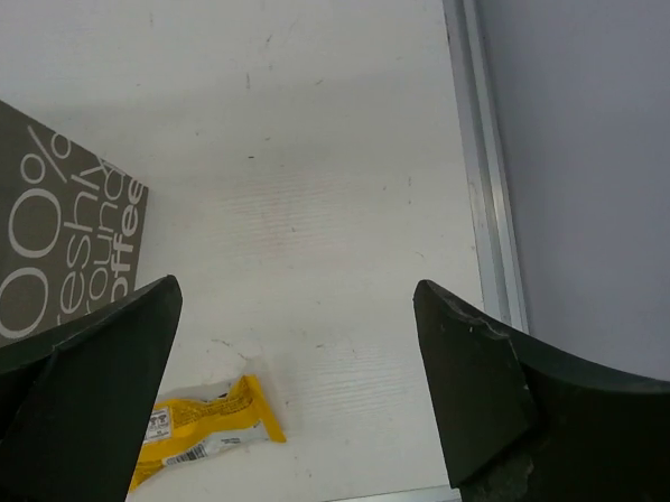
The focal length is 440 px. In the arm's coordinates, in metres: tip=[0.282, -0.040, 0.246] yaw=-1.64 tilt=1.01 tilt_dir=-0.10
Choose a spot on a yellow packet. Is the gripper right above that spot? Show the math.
Yellow packet: at (188, 429)
Going straight down, the gripper lands at: (296, 290)
Gap right in the picture ~ -0.084 m
Gap up in the picture ~ -0.109 m
Picture right, in the arm's axes = (cos(yaw), sin(yaw)) = (cos(-1.64), sin(-1.64)) = (-0.069, -0.998)
Picture up, in the arm's axes = (-sin(yaw), cos(yaw)) = (0.998, -0.069)
Move = gap right * picture right + gap up * picture up = -0.084 * (-0.069, -0.998) + (-0.109) * (0.998, -0.069) = (-0.103, 0.091) m
New position = tip + move = (0.282, -0.040) + (-0.103, 0.091) = (0.179, 0.051) m
Distance to move = sqrt((-0.103)**2 + 0.091**2) = 0.137 m
Lined up (within 0.02 m)? 0.137 >= 0.02, so no
